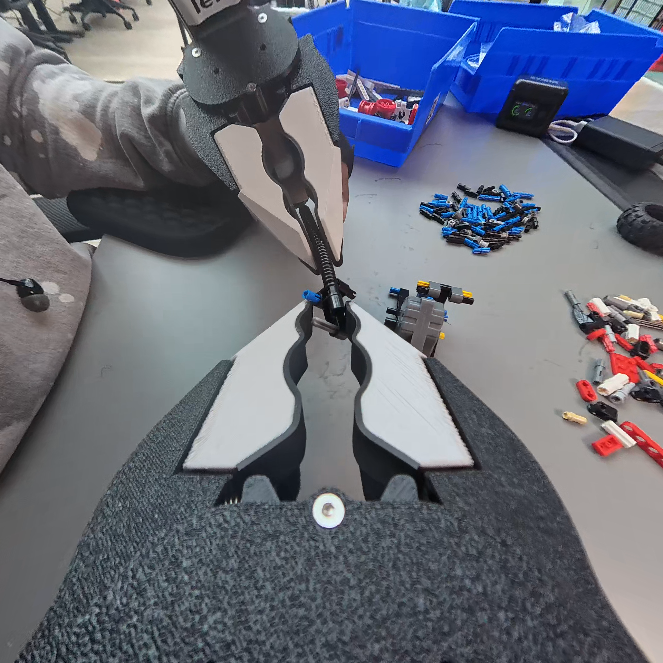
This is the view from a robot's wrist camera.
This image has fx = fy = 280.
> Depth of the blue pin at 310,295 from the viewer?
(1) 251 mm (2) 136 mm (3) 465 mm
2
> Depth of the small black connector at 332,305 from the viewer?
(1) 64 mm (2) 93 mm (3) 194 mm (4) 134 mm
4
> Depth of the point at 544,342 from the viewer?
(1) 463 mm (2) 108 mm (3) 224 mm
3
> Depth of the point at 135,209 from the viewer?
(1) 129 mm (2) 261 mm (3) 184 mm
2
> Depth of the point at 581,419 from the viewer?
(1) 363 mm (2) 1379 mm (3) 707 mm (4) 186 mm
4
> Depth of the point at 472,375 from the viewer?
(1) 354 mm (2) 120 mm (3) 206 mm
3
